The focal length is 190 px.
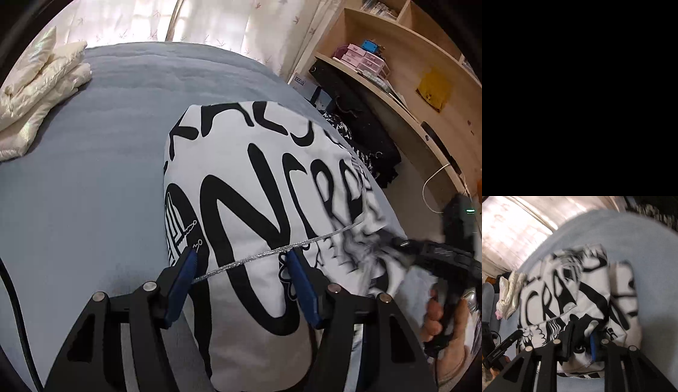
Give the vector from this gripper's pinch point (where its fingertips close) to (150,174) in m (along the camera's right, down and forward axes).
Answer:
(-0.110, -0.071, 0.079)

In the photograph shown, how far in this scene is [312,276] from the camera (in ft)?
0.27

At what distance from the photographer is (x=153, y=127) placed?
25.9cm

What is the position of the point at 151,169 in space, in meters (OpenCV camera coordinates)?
(-0.111, -0.044, 0.215)

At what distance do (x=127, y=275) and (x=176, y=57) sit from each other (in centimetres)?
77.5

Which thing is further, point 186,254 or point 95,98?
point 95,98

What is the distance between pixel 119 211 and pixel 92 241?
46 millimetres

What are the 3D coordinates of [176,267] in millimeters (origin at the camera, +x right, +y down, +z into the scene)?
(-34, 34, 91)

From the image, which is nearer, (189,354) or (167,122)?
(189,354)

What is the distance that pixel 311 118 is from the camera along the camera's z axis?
1.782 feet

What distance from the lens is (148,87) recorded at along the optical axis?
34.0cm

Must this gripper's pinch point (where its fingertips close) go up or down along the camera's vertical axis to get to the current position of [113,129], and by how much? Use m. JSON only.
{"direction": "up", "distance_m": 0.152}

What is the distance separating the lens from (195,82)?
425mm

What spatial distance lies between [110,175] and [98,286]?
5.18 inches

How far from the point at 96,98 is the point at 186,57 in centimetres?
47.0

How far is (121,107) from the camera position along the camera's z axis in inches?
10.58

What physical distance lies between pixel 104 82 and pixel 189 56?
42.4 centimetres

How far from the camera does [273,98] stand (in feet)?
1.70

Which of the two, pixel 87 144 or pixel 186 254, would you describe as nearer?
pixel 186 254

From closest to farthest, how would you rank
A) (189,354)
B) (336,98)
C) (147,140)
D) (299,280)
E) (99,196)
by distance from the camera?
1. (299,280)
2. (189,354)
3. (99,196)
4. (147,140)
5. (336,98)

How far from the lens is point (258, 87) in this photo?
0.55 m

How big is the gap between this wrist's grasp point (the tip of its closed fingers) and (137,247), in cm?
10.2

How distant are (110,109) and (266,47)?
3.768 feet

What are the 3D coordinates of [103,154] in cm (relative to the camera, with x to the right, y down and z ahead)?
(-18.2, -6.6, 19.5)

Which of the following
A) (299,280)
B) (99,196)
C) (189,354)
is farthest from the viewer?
(99,196)

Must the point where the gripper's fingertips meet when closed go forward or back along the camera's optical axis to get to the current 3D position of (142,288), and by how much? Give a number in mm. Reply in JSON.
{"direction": "back", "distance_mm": 60}

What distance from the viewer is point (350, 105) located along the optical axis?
2.637ft
